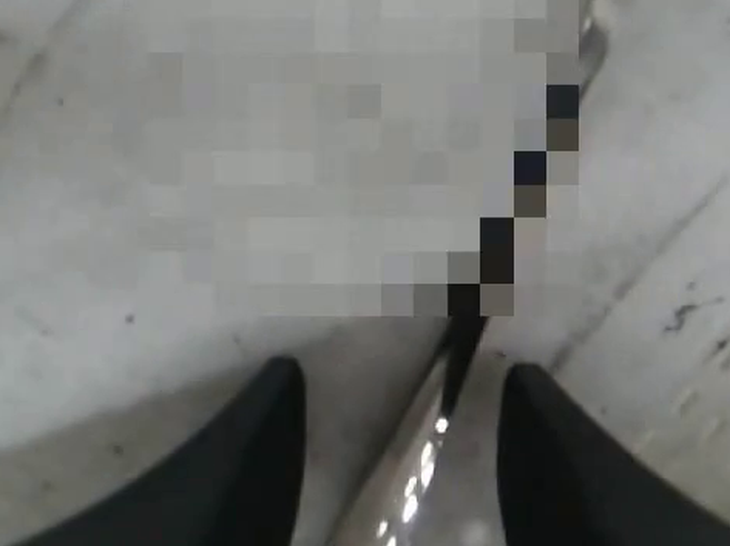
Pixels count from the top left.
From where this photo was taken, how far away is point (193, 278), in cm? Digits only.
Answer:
12.5
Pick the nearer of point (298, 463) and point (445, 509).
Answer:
point (298, 463)
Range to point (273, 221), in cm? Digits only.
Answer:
12.2
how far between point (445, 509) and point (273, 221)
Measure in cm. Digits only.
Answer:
6.3
